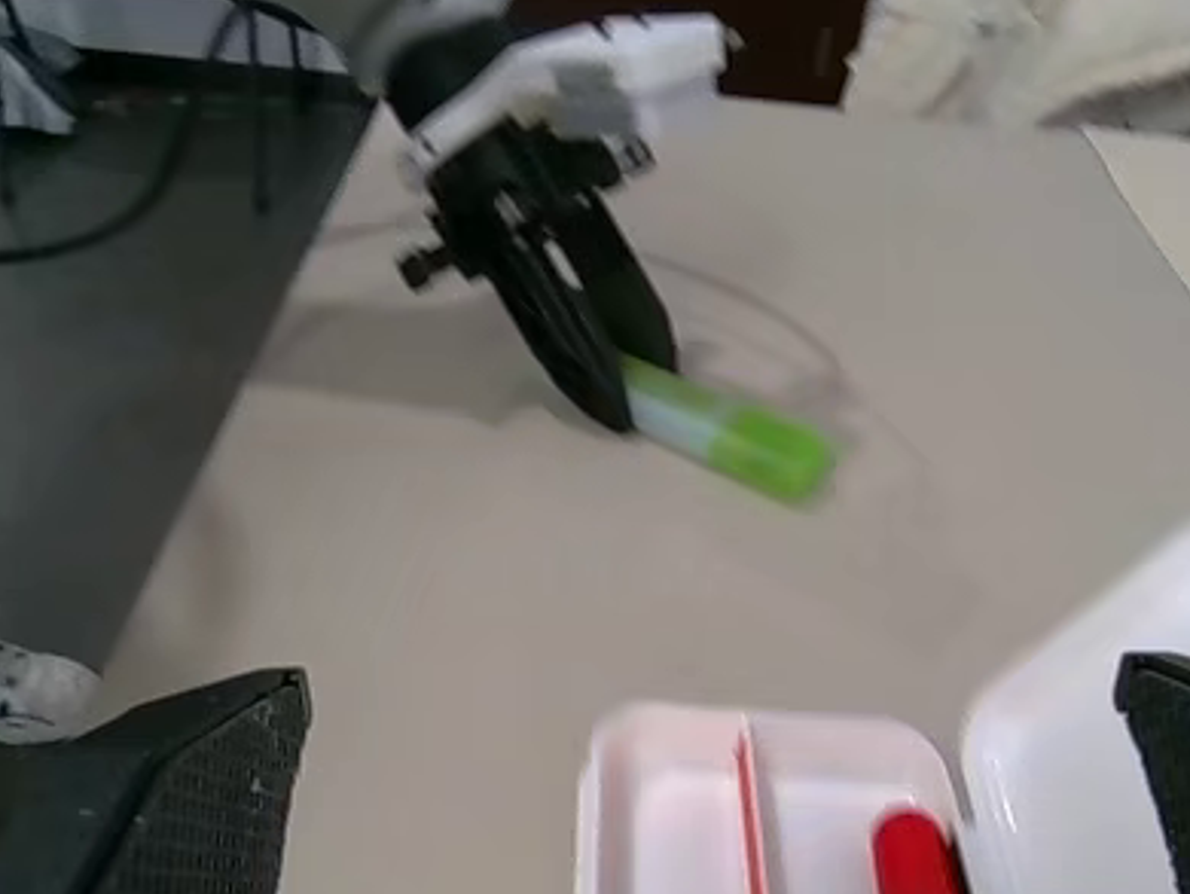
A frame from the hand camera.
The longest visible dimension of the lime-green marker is seven centimetres.
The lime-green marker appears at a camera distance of thirty-nine centimetres.
